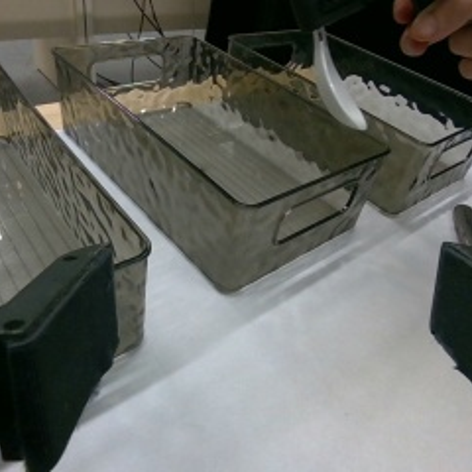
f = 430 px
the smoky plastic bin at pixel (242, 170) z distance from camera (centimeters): 40.6
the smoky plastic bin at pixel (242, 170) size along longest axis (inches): 10.6
